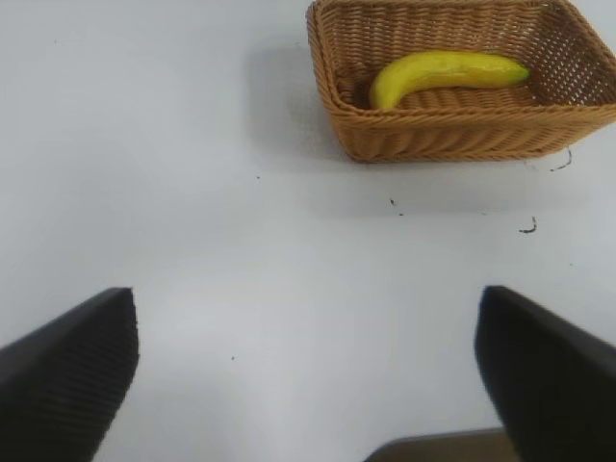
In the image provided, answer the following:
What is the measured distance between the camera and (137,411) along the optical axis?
30.4 cm

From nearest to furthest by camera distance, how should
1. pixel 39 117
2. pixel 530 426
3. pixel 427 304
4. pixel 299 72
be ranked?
pixel 530 426 < pixel 427 304 < pixel 39 117 < pixel 299 72

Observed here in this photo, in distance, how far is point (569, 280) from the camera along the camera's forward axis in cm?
37.9

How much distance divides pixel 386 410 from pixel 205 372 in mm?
117

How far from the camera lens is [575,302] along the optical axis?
367 mm

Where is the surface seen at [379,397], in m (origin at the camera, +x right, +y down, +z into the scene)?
(0.042, 0.114, 0.318)

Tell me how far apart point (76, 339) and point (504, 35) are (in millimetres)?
510

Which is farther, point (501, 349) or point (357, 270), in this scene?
point (357, 270)

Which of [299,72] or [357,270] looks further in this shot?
[299,72]

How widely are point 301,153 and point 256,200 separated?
0.066 meters

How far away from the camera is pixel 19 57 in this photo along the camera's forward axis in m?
0.490

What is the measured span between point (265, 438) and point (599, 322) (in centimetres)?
24.7

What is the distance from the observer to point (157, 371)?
0.320m

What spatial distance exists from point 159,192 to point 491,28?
35.4cm

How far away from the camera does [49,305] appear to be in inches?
13.46

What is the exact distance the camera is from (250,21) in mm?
550

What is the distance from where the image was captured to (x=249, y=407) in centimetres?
31.0

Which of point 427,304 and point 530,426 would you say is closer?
point 530,426

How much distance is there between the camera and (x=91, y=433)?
4.04 inches

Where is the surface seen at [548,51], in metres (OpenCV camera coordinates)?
(0.226, -0.161, 0.485)

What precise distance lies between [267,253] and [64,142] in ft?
0.683

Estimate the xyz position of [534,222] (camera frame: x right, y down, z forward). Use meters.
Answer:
(0.181, 0.004, 0.410)

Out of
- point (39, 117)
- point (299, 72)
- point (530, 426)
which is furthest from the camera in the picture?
point (299, 72)
